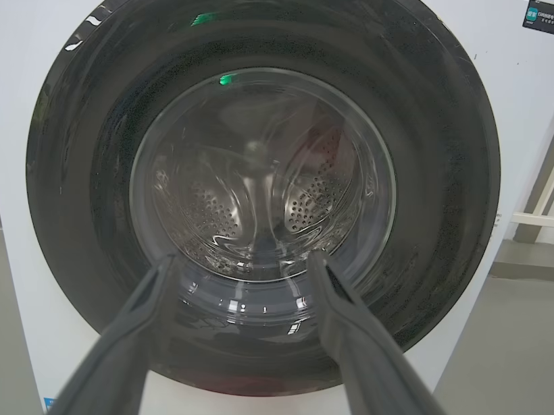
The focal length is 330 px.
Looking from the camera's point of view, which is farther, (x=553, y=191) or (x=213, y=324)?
(x=553, y=191)

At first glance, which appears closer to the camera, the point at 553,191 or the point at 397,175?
the point at 397,175

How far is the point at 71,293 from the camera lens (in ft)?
1.09

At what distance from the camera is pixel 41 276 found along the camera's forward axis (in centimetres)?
35.7

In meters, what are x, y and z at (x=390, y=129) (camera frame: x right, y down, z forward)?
(0.106, -0.073, 0.312)

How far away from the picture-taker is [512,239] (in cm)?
144.8

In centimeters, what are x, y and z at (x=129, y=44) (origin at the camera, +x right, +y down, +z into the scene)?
(-12.0, -13.3, 25.5)

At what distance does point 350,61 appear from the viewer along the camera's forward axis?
0.922 ft

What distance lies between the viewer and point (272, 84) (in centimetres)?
30.4

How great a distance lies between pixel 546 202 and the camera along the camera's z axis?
131.2 centimetres

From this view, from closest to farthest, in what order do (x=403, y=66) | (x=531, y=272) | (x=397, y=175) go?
(x=403, y=66)
(x=397, y=175)
(x=531, y=272)

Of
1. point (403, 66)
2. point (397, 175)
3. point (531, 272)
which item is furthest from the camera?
point (531, 272)

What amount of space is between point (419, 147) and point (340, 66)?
0.10 m

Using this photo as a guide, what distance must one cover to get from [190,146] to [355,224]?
20.0cm

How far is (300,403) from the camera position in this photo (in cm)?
45.9

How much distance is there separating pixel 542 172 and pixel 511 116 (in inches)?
46.38

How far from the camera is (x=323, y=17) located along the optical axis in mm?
261

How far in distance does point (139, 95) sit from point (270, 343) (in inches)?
11.89

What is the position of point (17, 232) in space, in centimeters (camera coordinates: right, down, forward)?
(-28.5, 2.8, 33.7)

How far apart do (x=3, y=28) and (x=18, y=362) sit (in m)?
0.63

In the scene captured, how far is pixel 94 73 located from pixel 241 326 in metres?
0.30

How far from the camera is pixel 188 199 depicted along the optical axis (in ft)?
1.19

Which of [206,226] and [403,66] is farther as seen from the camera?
[206,226]
